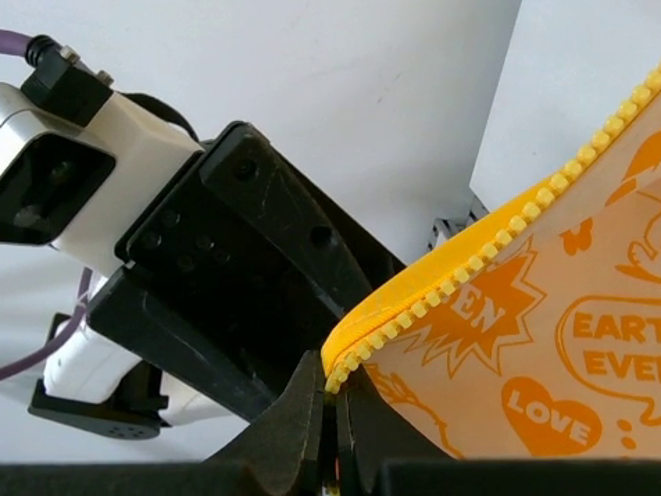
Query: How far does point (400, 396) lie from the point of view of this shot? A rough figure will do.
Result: 15 cm
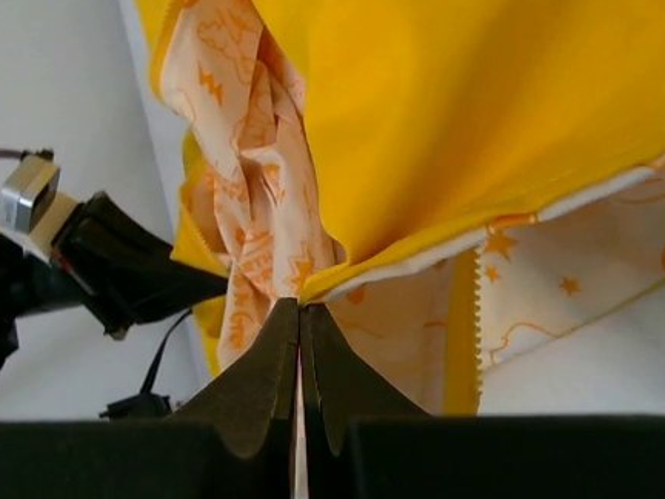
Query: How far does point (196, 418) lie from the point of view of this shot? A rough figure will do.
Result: 8 cm
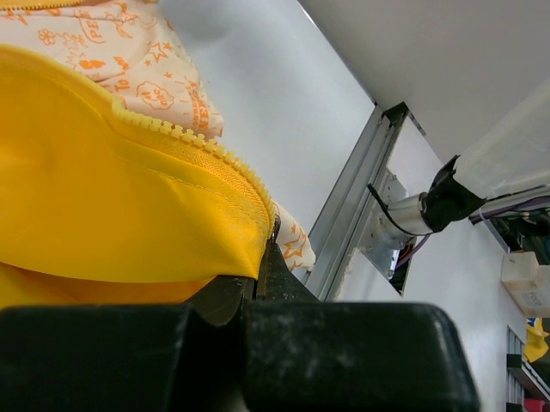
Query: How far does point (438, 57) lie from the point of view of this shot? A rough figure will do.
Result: 65 cm
